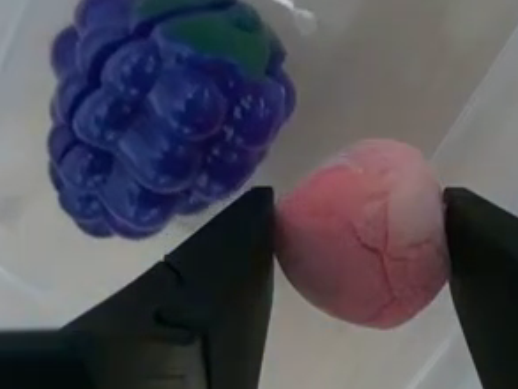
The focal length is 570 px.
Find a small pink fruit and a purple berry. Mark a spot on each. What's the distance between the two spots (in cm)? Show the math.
Small pink fruit: at (365, 259), depth ≈ 8.9 cm
Purple berry: at (167, 128), depth ≈ 10.5 cm
Difference in the image plane ≈ 4.0 cm
Depth difference = 10.5 − 8.9 = 1.6 cm
Total distance = √(difference in the image plane² + depth difference²) = √(4.0² + 1.6²) = 4.3 cm
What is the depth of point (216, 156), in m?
0.112
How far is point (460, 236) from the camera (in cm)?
9.4
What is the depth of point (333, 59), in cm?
14.5
